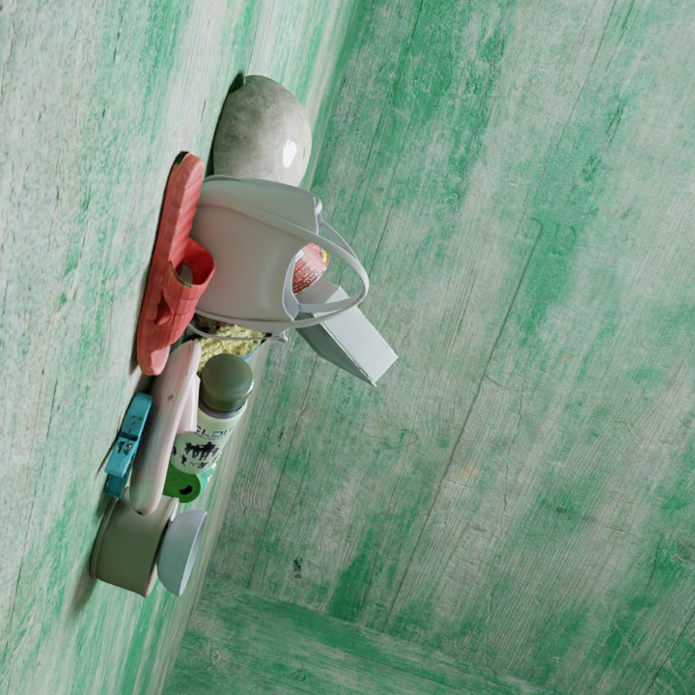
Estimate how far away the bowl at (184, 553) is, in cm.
108.1
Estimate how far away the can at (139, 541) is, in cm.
111.1
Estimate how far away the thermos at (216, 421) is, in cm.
117.0
